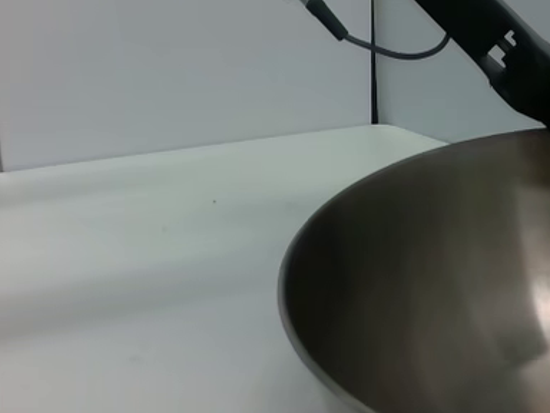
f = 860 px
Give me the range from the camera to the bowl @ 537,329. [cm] About 37.6 cm
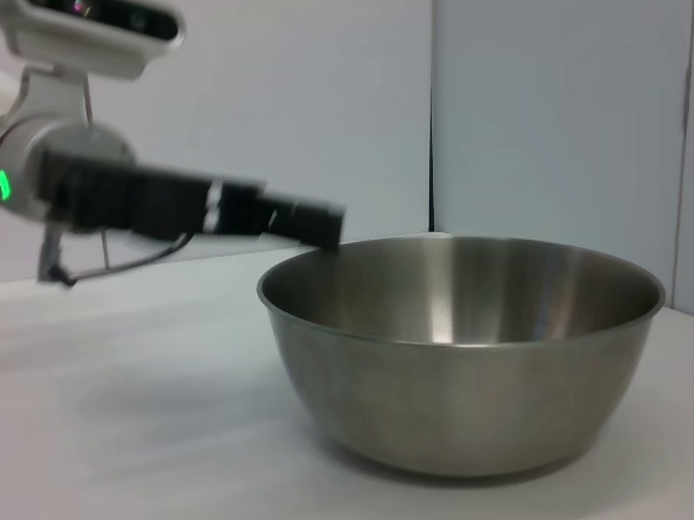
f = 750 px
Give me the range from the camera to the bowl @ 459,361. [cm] About 32.7 cm
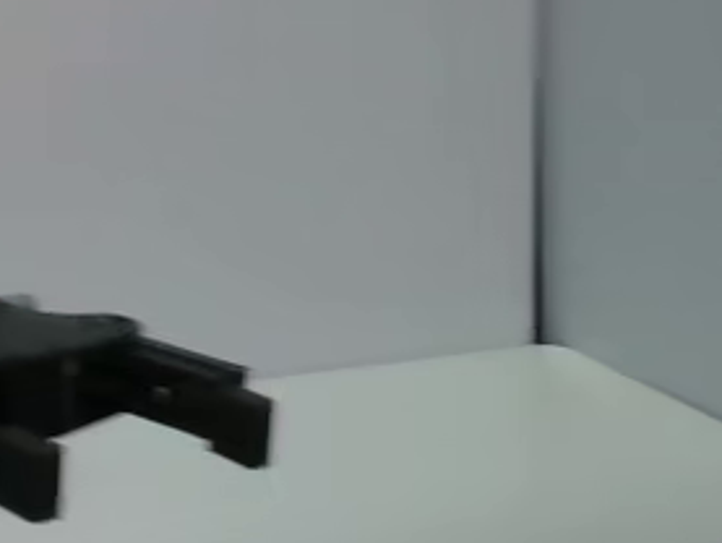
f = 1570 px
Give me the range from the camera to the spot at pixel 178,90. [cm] About 91.9 cm
